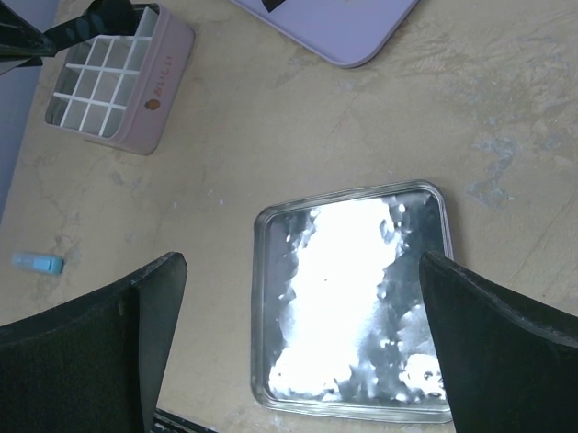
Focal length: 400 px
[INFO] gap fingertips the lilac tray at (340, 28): 13.4 in.
